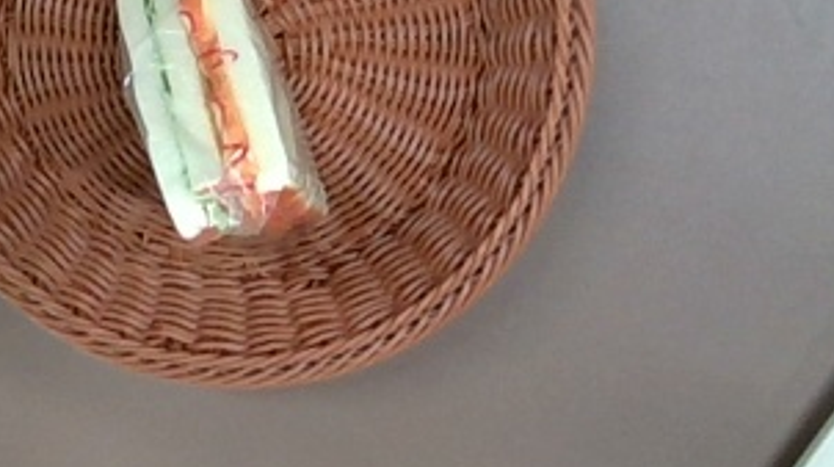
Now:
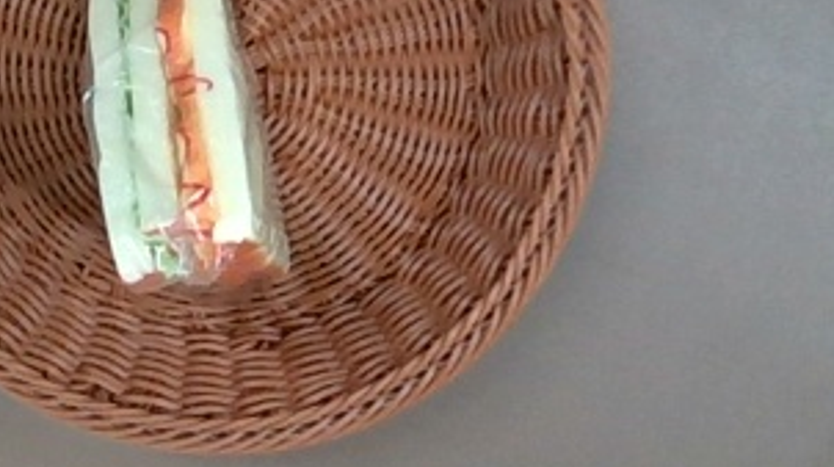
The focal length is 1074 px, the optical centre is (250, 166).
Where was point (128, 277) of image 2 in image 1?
[187, 234]
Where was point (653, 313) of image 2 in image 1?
[666, 208]
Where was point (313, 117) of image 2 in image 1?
[331, 71]
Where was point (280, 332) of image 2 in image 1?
[327, 271]
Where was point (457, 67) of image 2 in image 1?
[455, 8]
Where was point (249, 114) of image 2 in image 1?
[274, 77]
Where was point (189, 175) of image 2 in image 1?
[227, 137]
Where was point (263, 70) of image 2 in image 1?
[280, 35]
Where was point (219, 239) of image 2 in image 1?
[262, 189]
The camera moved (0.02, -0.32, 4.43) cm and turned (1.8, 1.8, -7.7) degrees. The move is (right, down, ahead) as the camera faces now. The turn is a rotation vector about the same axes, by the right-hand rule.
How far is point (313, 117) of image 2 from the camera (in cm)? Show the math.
Match in image 1: (331, 71)
Lens distortion: small
Without the rotation = (331, 71) rotated by (-1.8, -1.8, 7.7) degrees = (307, 114)
Parallax in x = 307 − 313 = -6 px, too small to triangulate
Depth ≈ 43.3 cm
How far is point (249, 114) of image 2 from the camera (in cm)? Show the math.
Match in image 1: (274, 77)
Lens distortion: small
Without the rotation = (274, 77) rotated by (-1.8, -1.8, 7.7) degrees = (250, 113)
Parallax in x = 250 − 249 = 1 px, too small to triangulate
Depth ≈ 38.4 cm
